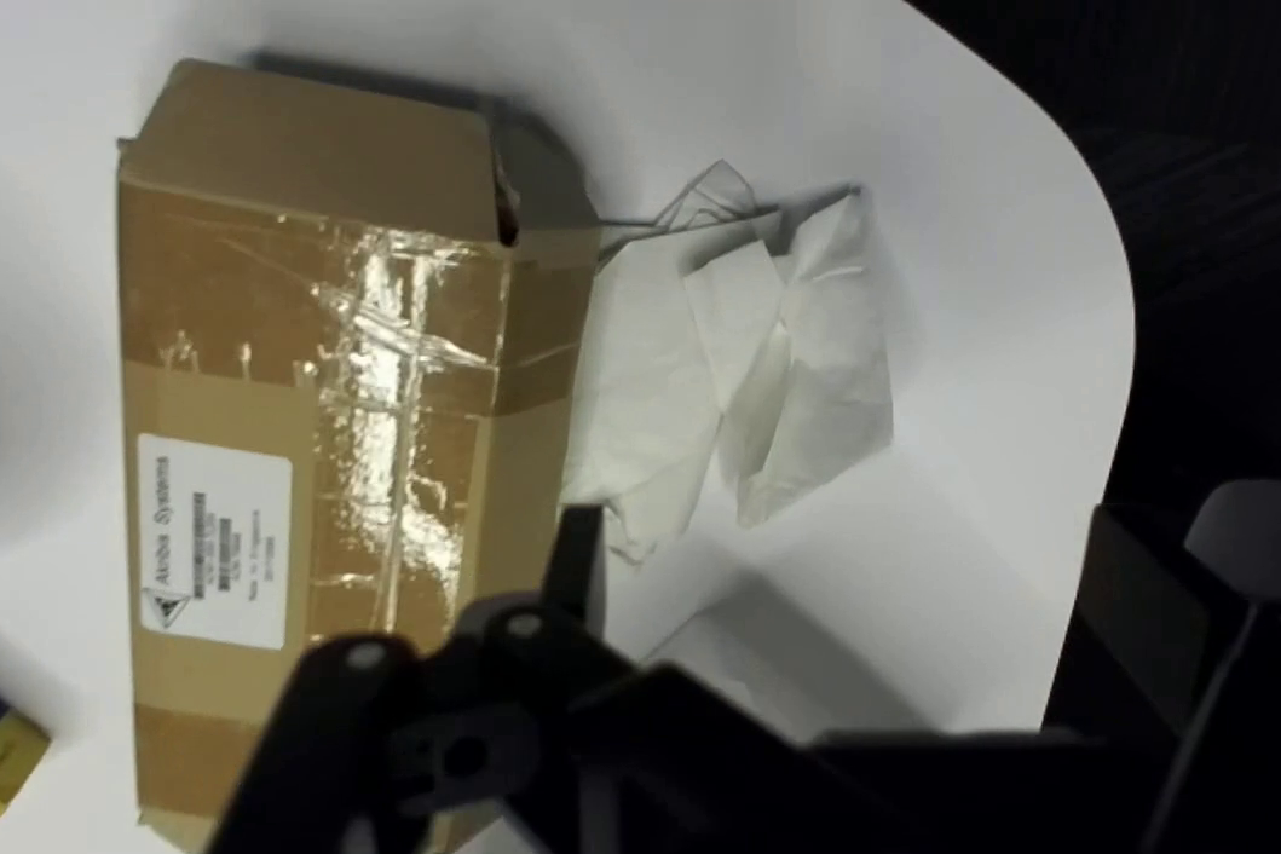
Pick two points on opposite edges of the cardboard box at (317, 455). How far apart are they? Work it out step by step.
Actual span ≈ 14.3 cm
Endpoints: (127, 459), (565, 450)
Span in the image = √((565 − 127)² + (459 − 450)²) = 438 px
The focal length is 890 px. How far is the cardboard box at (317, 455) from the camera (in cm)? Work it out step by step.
Distance from the camera = focal length × actual span / span in the image = 890 × 14.3 / 438 = 29.1 cm
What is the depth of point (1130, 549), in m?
0.143
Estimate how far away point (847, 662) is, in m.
0.425
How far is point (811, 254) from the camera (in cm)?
33.0
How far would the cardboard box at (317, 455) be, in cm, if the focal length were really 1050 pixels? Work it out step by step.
Distance from the camera = focal length × actual span / span in the image = 1050 × 14.3 / 438 = 34.3 cm
